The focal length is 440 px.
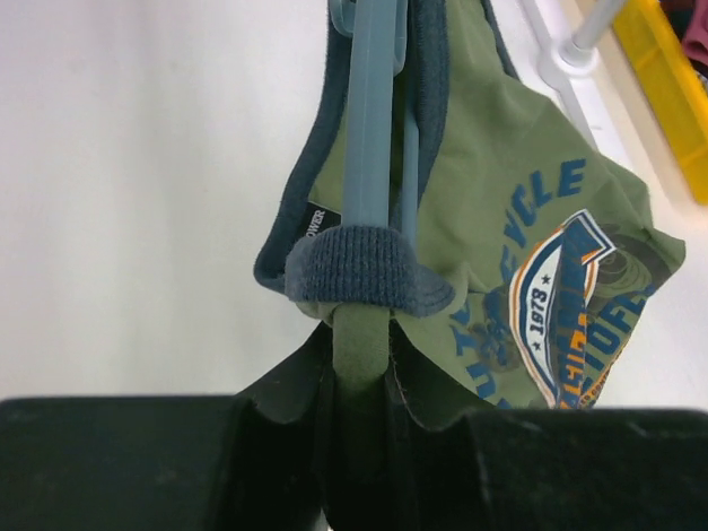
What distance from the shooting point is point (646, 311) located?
0.415 m

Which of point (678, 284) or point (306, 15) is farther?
point (306, 15)

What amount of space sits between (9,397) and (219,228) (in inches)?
8.38

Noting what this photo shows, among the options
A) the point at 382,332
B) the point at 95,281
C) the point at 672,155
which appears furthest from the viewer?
the point at 672,155

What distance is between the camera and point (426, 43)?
146mm

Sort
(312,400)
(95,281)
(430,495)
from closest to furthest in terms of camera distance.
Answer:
1. (430,495)
2. (312,400)
3. (95,281)

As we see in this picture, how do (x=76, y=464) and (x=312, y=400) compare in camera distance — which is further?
(x=312, y=400)

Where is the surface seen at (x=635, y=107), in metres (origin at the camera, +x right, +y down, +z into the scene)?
(0.315, -0.177, 0.486)

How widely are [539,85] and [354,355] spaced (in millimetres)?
490

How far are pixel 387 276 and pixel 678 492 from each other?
0.075 metres

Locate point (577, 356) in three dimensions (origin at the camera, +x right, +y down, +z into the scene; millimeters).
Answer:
(169, 69, 330)

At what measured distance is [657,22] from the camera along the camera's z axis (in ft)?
1.463

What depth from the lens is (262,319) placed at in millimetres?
384

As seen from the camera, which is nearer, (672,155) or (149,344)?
(149,344)

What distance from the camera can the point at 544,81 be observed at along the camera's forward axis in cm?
48.5

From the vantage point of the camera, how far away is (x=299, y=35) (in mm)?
475

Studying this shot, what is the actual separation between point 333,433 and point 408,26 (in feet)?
0.418

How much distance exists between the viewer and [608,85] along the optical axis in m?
0.492

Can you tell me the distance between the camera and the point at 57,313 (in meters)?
0.371

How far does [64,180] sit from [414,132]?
381mm

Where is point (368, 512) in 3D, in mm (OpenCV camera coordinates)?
(3, 52, 93)

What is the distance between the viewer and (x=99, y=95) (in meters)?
0.434

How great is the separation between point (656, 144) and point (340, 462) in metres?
0.535
